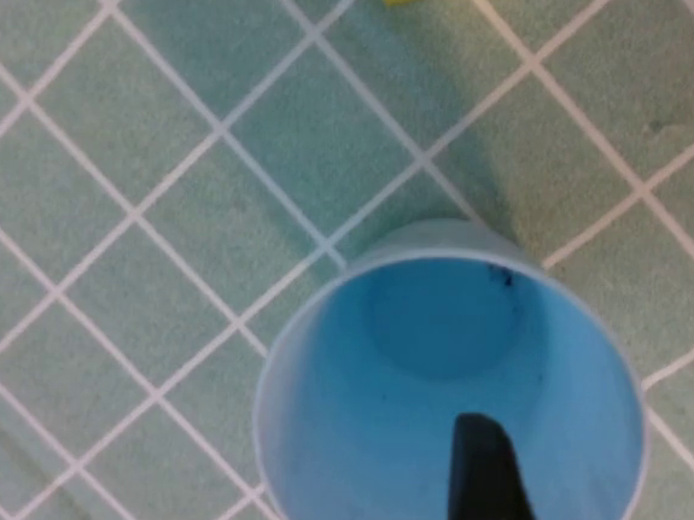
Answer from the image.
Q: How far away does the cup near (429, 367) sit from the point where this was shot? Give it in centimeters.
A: 23.8cm
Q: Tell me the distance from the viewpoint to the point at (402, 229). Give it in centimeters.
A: 21.3cm
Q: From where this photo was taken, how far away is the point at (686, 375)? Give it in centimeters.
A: 23.1cm
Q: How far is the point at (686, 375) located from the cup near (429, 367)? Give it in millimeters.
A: 79mm
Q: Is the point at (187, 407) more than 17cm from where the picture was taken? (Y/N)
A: Y
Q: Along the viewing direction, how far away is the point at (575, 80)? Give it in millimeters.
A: 211mm
